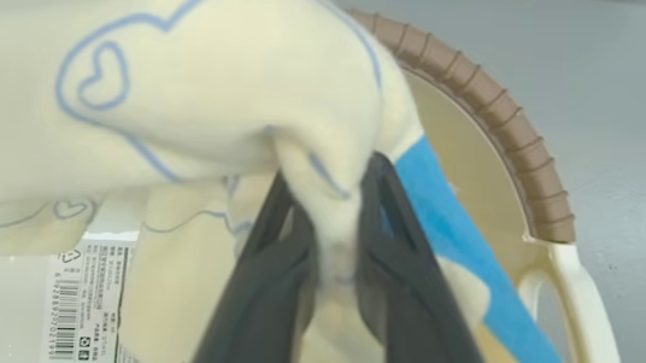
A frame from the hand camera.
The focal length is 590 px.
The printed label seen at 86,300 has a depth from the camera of 30.3 cm.
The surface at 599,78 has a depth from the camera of 35.2 cm.
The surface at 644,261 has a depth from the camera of 36.3 cm.
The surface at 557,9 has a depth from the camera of 34.5 cm.
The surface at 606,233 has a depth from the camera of 35.8 cm.
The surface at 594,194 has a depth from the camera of 35.5 cm.
